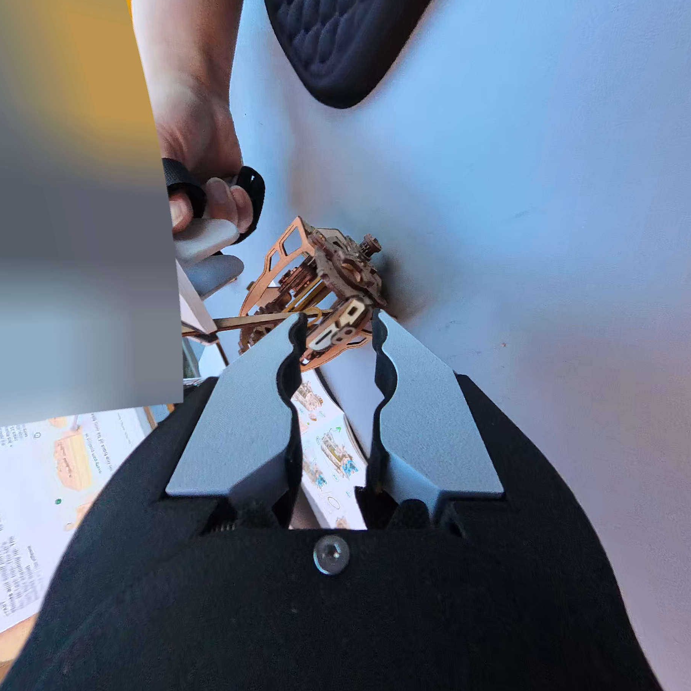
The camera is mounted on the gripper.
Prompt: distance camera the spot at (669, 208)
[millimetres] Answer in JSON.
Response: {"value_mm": 103}

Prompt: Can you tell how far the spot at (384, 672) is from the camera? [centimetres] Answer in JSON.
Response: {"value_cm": 4.0}

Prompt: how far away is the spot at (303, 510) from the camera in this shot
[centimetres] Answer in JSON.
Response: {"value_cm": 38.9}

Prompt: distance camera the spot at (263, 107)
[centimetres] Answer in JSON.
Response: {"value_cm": 24.5}

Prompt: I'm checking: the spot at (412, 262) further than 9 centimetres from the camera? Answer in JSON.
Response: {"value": true}

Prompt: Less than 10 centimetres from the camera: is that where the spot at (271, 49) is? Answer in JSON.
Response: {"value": false}

